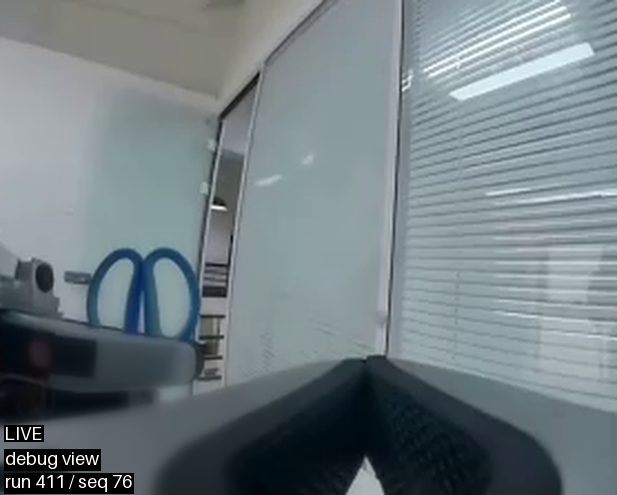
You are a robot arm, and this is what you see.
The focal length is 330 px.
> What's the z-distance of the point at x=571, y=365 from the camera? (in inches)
16.1
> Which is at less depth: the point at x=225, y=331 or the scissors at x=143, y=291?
scissors at x=143, y=291
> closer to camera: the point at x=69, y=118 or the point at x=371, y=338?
point at x=371, y=338
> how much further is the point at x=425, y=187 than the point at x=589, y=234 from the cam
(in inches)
11.3
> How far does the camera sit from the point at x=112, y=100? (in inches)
79.8
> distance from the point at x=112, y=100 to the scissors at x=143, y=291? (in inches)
95.9
